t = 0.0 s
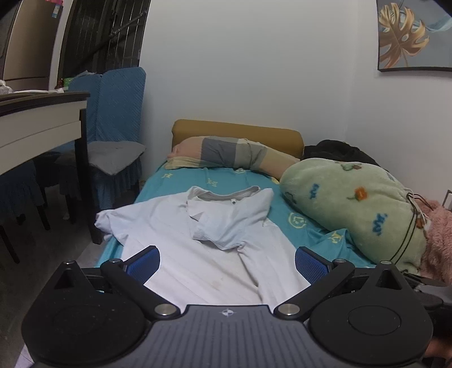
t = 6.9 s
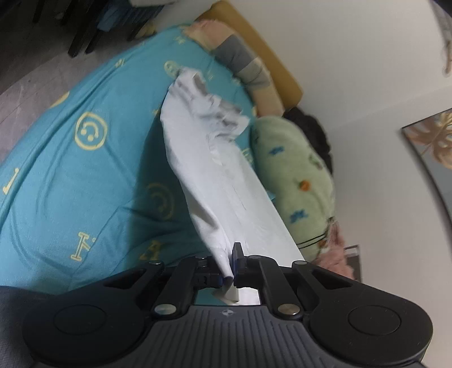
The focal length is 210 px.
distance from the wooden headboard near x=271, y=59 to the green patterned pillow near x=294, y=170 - 83.9 cm
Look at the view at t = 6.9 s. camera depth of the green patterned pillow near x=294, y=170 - 72.2 cm
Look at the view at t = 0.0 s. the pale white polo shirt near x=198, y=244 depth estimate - 46.7 cm
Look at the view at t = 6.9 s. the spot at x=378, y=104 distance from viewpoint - 114.9 cm
